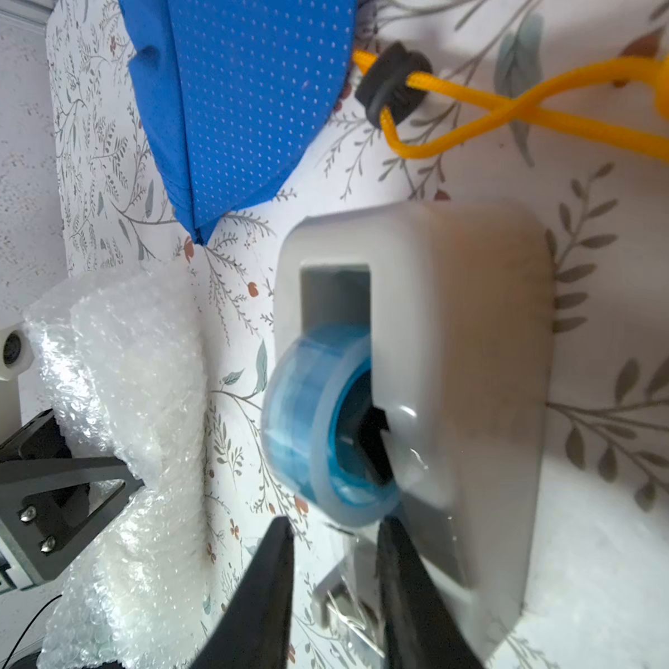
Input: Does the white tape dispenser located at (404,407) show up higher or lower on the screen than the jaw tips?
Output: Higher.
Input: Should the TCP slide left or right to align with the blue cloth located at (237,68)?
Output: Left.
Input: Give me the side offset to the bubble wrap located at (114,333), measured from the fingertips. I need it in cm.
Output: Left: 10.7 cm.
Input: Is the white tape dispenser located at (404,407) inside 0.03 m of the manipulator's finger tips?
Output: Nope.
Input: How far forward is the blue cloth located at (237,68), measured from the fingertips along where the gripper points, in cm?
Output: Roughly 10.5 cm.
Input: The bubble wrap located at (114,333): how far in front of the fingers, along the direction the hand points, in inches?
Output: Roughly 3.8 in.
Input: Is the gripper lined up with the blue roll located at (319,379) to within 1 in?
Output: Nope.
